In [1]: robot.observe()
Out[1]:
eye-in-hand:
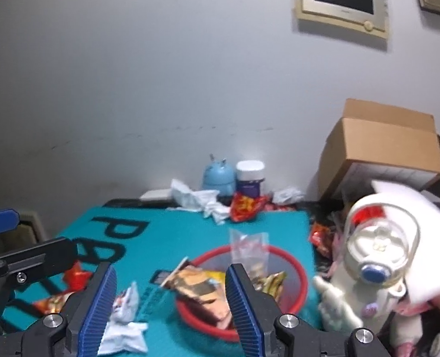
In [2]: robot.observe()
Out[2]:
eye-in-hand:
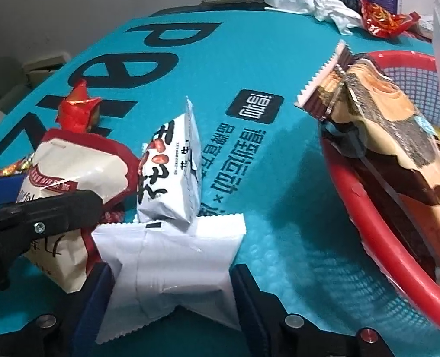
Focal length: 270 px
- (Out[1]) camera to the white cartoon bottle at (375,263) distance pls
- 22.6 cm.
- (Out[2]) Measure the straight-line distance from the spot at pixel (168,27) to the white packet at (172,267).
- 38.1 cm.
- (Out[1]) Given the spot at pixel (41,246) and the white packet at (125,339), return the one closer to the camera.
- The spot at pixel (41,246).
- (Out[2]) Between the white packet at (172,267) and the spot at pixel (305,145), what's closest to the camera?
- The white packet at (172,267).
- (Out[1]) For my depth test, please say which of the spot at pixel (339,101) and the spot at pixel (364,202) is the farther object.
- The spot at pixel (339,101).
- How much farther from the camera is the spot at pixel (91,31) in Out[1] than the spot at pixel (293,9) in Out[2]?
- 28.9 cm.
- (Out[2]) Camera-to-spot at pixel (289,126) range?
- 18.8 cm.
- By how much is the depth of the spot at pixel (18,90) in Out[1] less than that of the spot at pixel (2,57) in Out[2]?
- 11.1 cm.
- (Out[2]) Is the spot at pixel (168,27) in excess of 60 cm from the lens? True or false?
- False.
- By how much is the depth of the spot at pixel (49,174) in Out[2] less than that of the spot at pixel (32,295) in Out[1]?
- 25.4 cm.
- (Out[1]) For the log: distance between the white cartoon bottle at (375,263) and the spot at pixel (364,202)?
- 6.5 cm.
